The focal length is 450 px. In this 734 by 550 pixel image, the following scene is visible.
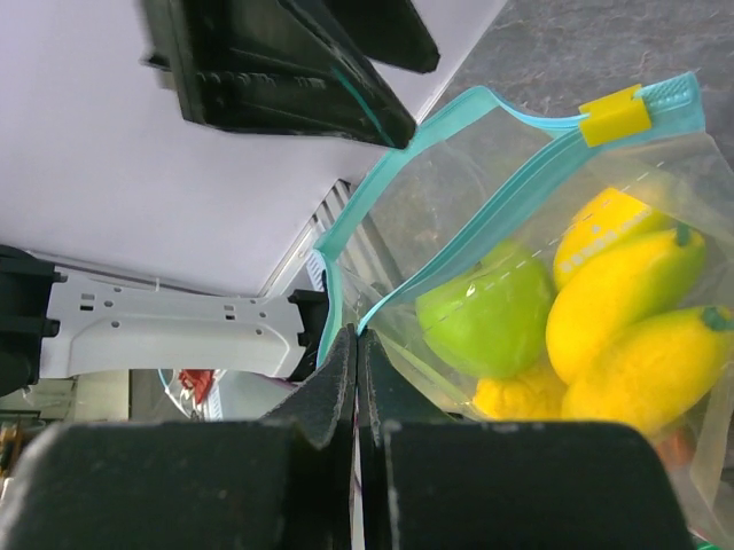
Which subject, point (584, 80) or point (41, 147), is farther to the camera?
point (41, 147)

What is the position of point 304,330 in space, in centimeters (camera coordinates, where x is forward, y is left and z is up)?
(40.8, 5.5, -4.9)

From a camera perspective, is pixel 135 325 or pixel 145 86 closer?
pixel 135 325

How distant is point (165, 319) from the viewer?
34.3cm

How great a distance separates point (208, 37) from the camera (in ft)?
0.509

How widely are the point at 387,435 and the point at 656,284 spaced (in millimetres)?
209

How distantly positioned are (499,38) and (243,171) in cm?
37.8

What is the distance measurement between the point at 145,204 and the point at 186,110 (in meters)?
0.525

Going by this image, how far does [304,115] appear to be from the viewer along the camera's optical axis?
175mm

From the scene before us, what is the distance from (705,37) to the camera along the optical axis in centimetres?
34.2

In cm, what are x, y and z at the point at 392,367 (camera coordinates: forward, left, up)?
(10.7, -0.7, -2.2)

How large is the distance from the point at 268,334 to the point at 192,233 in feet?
1.234

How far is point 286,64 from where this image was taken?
0.160m

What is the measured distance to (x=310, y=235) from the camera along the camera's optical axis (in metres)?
0.734

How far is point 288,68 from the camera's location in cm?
16.0

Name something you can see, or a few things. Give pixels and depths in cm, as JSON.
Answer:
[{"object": "apple", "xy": [487, 315], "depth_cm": 25.0}]

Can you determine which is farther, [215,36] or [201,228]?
[201,228]

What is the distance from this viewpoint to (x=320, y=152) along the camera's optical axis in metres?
0.667
